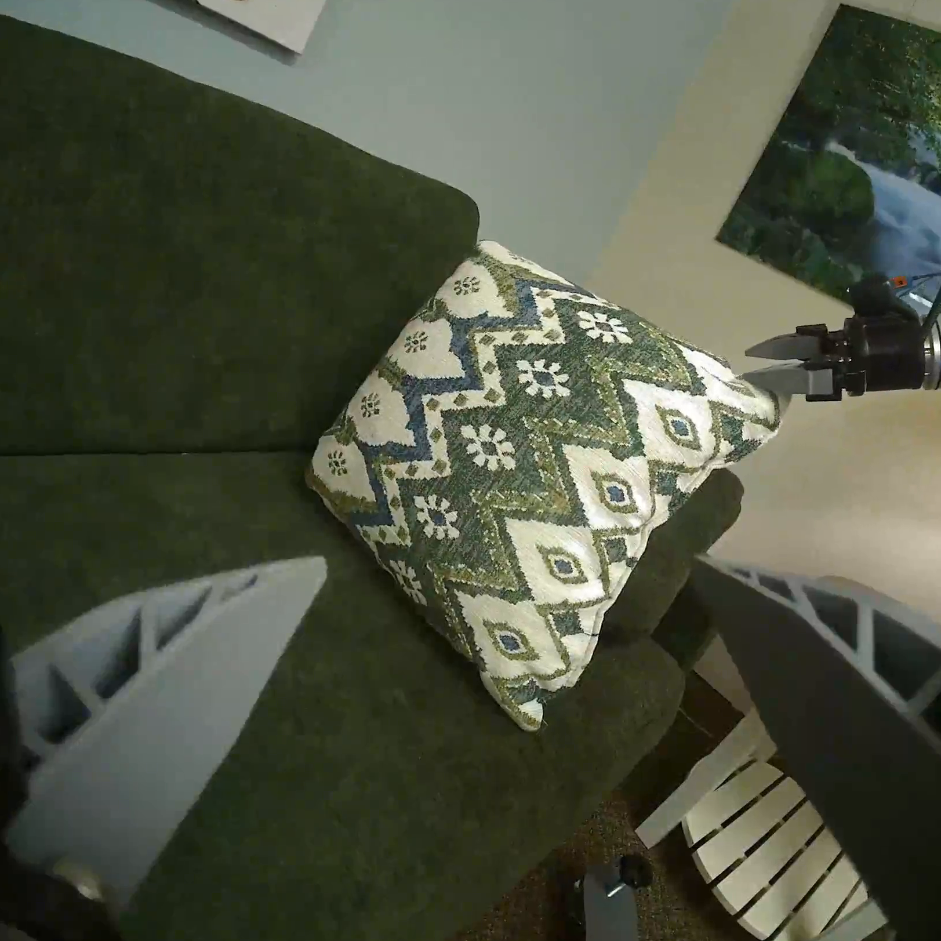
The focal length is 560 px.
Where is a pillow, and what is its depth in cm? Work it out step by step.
Position in the image: (506, 464)
Edges: (413, 603), (638, 317)
Span in pixels = √((638 − 413)² + (603 − 317)²) = 364 px
Actual span ≈ 36.7 cm
Depth = focal length × actual span ÷ span in pixels = 560 × 36.7 ÷ 364 = 56.5 cm
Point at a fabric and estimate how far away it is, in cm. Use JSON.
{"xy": [68, 249], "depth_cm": 50.6}
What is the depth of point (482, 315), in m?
0.583
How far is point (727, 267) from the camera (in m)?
1.669
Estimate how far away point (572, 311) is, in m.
0.574
